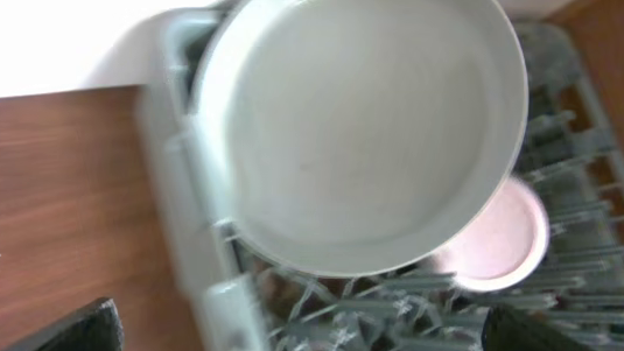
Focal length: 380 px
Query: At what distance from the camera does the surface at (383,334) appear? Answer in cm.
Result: Roughly 33.2 centimeters.
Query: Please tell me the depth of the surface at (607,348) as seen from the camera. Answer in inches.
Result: I'd say 18.5 inches.
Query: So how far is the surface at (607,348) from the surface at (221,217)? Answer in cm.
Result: 52.2 centimeters or so.
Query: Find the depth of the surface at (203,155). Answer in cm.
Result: Roughly 21.4 centimeters from the viewpoint.
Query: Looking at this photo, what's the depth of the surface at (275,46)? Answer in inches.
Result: Looks like 10.6 inches.
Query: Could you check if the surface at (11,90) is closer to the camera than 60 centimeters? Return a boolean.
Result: True
